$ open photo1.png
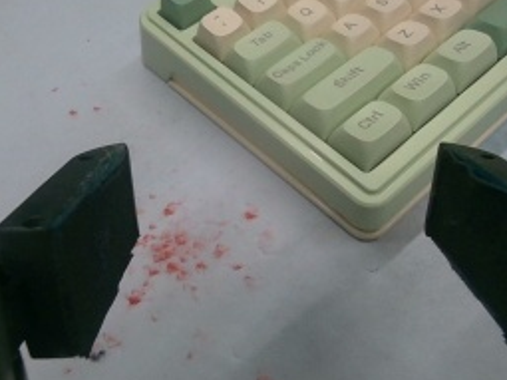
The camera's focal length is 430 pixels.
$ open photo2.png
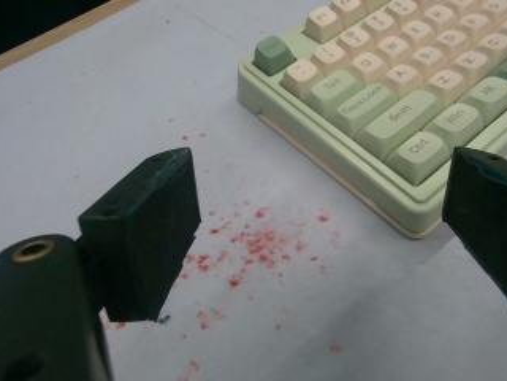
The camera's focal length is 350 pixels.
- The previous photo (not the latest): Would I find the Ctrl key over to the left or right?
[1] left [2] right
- [2] right
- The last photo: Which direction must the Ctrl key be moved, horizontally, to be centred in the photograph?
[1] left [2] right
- [1] left
